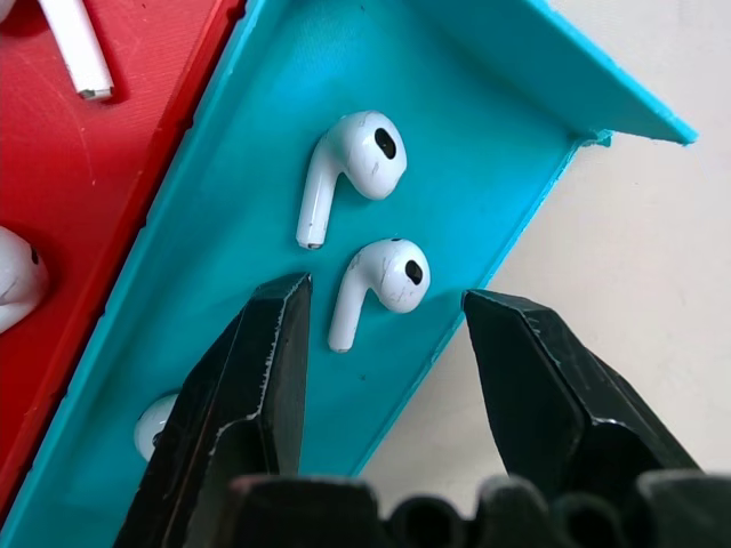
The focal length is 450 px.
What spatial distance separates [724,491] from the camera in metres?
0.048

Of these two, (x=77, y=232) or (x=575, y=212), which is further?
(x=575, y=212)

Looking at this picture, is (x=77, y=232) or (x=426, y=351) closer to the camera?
(x=77, y=232)

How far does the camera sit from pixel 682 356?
5.18 inches

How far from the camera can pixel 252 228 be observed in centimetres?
9.6

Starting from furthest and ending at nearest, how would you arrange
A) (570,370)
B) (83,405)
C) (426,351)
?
(426,351)
(83,405)
(570,370)

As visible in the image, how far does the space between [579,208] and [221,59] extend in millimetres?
89

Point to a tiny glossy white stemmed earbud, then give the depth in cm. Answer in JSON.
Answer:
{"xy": [378, 285], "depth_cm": 9.2}

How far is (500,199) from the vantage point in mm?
104

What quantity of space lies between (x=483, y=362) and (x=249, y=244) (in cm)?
5.6

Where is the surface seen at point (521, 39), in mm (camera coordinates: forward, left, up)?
(74, -27, 39)

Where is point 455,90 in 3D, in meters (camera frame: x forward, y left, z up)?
(0.098, -0.021, 0.040)

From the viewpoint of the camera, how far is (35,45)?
7.7cm

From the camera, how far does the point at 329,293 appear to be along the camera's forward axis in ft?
0.336

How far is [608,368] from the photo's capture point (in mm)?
69

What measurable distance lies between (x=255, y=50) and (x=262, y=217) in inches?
1.26

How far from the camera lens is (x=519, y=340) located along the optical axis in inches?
3.04

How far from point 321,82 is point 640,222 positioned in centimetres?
8.8
